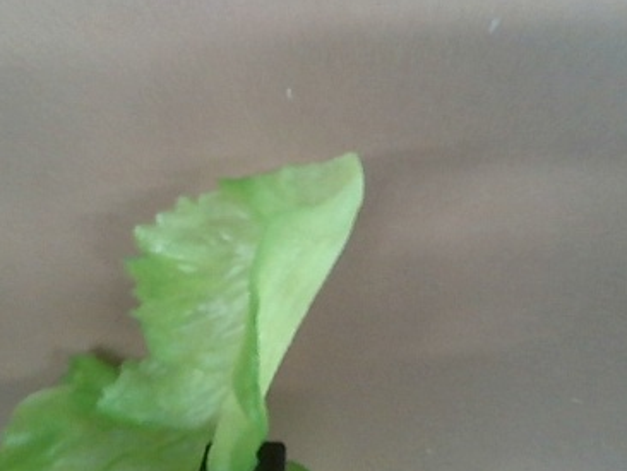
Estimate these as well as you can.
> Give me the range from the camera to the green lettuce leaf at (x=226, y=292).
15.2 cm
> Please tell me the depth of the spot at pixel (x=283, y=14) as seen from the camera.
14.9 cm
> Quick one: the spot at pixel (x=317, y=137) nearer the lens than the spot at pixel (x=379, y=386)? Write 1 for yes and 0 for no.
1
> What's the depth to the spot at pixel (x=367, y=384)?
18.4 cm
> What is the distance between the camera and the spot at pixel (x=478, y=189)?
16.6 cm
> Depth difference? the spot at pixel (x=413, y=429) vs. the spot at pixel (x=95, y=432).
3.4 cm
